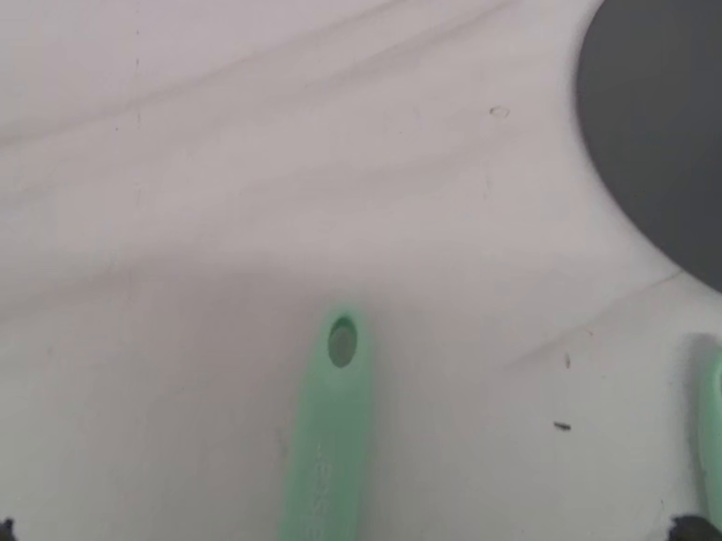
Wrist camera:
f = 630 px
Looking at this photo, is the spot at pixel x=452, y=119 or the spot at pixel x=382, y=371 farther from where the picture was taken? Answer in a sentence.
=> Checking the spot at pixel x=452, y=119 against the spot at pixel x=382, y=371, the farther from the camera turns out to be the spot at pixel x=452, y=119.
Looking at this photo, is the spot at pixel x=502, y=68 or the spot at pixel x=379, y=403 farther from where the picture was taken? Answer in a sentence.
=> Checking the spot at pixel x=502, y=68 against the spot at pixel x=379, y=403, the farther from the camera turns out to be the spot at pixel x=502, y=68.
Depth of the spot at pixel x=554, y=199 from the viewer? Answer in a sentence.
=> The camera is separated from the spot at pixel x=554, y=199 by 19.1 centimeters.
